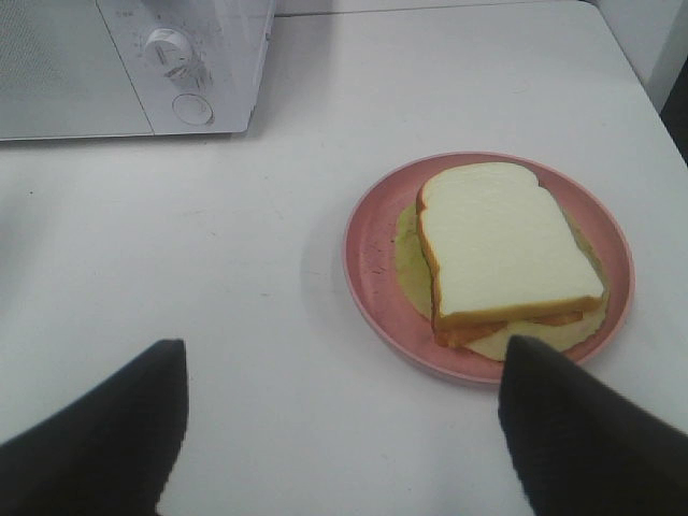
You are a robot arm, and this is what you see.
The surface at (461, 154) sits 46.0 cm from the camera.
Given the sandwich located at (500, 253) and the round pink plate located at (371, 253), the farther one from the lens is the round pink plate.
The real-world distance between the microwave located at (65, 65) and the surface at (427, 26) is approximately 40.3 cm.
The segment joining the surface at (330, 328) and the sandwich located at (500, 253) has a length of 13.1 cm.
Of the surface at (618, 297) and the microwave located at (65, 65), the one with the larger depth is the microwave located at (65, 65).
